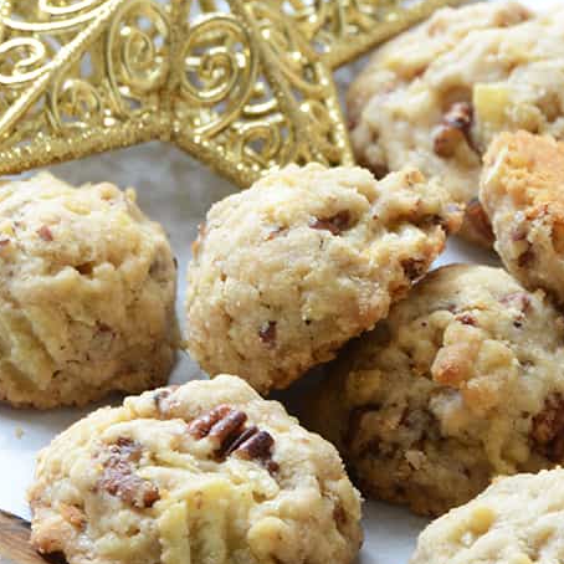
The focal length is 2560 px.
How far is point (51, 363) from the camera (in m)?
0.42
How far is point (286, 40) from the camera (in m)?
0.48
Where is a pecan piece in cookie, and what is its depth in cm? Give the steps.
Location: (234, 435)
Opposite edges: (195, 418), (276, 465)
Apparent size = sqrt((276 - 195)^2 + (465 - 418)^2) = 94 px
Physical size: about 1.4 cm
Depth = focal length * physical size / apparent size = 2560 * 1.4 / 94 = 38.1 cm
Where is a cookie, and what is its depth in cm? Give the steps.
Location: (199, 502)
Opposite edges: (34, 483), (358, 524)
Apparent size = sqrt((358 - 34)^2 + (524 - 483)^2) = 327 px
Physical size: about 5.0 cm
Depth = focal length * physical size / apparent size = 2560 * 5.0 / 327 = 39.1 cm
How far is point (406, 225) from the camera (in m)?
0.41
